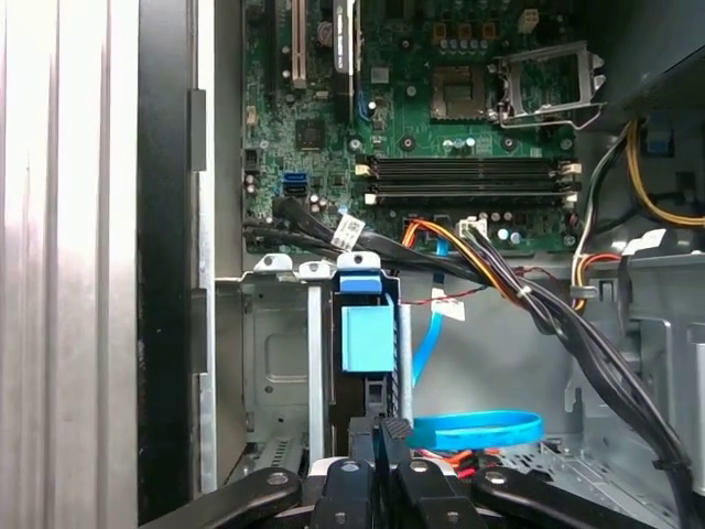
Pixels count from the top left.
whats closer to the camera point x=366, y=418 or point x=20, y=416 point x=366, y=418
How far is the disk @ x=367, y=336 from where the picture was taken? Use mm. 175
Depth-wise, which is further back, point x=391, y=370 or point x=582, y=154? point x=582, y=154
